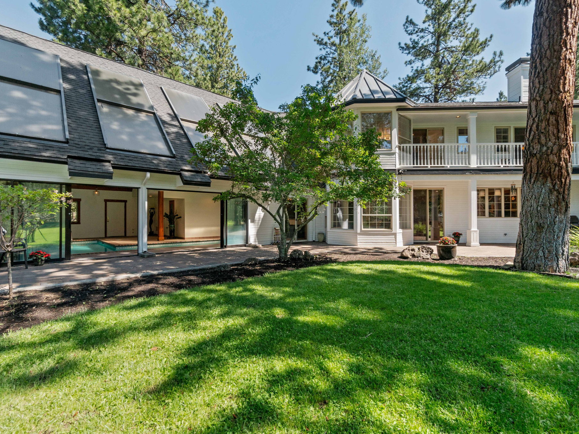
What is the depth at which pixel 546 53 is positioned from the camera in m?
5.38

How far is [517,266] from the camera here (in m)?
5.77

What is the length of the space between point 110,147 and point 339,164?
20.0 ft

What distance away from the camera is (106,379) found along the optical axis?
2032mm

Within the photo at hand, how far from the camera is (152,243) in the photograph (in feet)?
38.8

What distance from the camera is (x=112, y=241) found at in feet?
41.0

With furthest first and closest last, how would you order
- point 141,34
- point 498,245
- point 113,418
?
point 141,34 → point 498,245 → point 113,418

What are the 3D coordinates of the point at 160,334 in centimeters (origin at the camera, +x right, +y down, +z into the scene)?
(-129, 117, 275)

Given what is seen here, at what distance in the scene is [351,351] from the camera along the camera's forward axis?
7.83 ft

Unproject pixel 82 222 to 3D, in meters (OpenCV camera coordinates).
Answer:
(-10.41, 0.25, 13.79)

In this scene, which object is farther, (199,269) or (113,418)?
(199,269)

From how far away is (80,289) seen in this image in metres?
4.49

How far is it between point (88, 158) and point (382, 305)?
738 centimetres

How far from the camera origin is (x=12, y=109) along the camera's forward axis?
656cm

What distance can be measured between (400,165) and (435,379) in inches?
402

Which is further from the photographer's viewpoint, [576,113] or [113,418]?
[576,113]

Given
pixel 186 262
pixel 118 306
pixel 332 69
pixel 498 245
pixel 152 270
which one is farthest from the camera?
pixel 332 69

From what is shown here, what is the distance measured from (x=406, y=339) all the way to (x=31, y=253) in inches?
327

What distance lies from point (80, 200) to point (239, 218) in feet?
29.0

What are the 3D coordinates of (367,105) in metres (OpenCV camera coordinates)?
(2.93, -4.21, 10.48)

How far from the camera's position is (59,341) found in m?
2.61

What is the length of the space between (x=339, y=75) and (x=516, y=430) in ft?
80.9

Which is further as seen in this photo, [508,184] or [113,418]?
[508,184]
